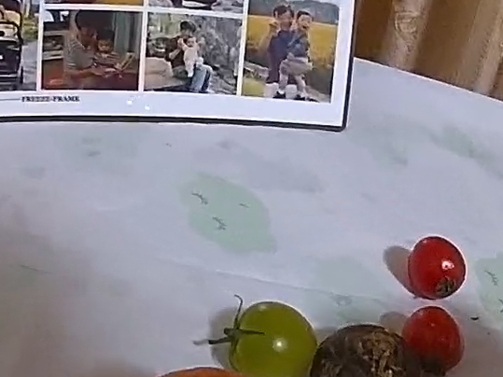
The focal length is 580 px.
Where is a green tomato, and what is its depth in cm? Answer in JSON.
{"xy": [272, 342], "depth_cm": 19.2}
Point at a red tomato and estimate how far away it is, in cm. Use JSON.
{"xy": [434, 337], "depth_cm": 20.8}
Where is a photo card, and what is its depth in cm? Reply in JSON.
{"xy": [135, 24], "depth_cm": 33.8}
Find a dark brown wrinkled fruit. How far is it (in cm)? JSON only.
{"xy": [366, 376], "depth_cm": 18.5}
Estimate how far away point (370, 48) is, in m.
0.813
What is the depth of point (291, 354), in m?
0.193
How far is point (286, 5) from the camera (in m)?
0.356
